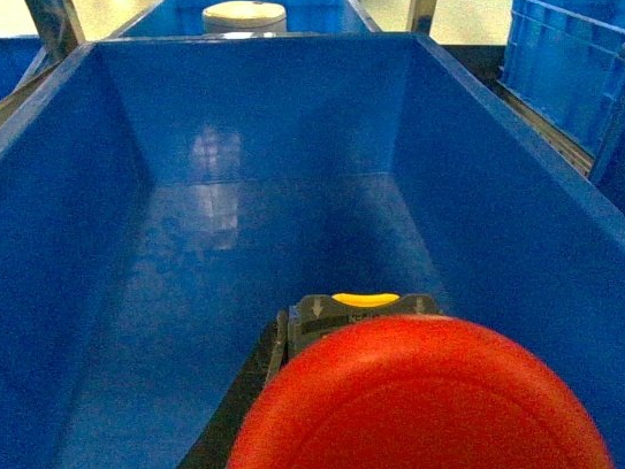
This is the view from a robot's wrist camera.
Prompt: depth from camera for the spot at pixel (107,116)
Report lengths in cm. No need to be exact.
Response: about 47 cm

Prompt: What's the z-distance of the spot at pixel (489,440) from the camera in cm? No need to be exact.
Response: about 6 cm

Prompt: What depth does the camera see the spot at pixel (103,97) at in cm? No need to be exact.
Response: about 46 cm

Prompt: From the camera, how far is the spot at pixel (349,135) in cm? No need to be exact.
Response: about 55 cm

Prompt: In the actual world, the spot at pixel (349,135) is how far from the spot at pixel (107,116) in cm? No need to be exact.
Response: about 26 cm

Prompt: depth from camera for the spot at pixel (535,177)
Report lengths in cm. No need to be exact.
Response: about 28 cm

